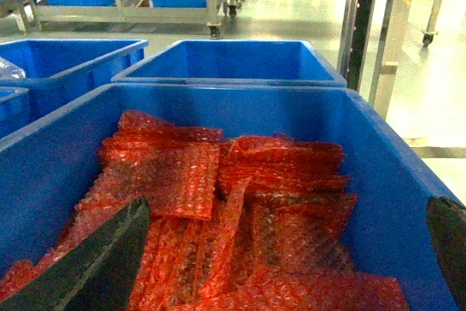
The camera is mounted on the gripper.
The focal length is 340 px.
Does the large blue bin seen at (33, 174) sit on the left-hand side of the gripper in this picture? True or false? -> true
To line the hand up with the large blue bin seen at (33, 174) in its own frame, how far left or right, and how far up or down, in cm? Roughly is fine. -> 21 left; 12 down
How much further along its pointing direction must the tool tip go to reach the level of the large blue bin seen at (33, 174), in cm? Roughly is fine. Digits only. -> 17
